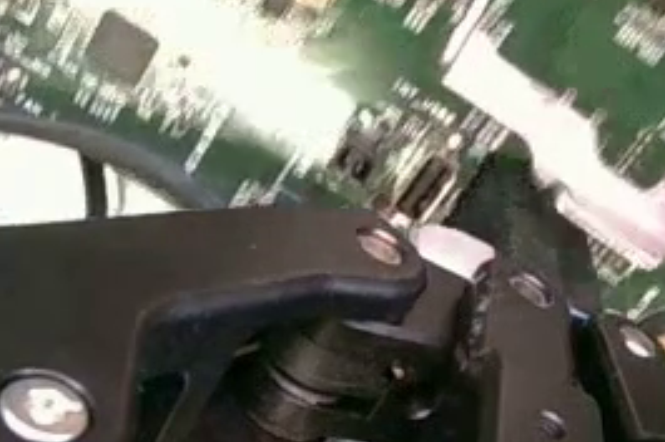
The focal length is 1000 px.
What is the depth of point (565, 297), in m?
0.132
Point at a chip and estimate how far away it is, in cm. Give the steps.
Pixel: (119, 51)
Edges: (94, 34), (148, 66)
Apparent size = √((148 - 94)² + (66 - 34)²) = 63 px
Actual size ≈ 1.1 cm
Depth = focal length × actual size / apparent size = 1000 × 1.1 / 63 = 17.5 cm
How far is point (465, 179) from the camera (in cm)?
18.9
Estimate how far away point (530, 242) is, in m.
0.143
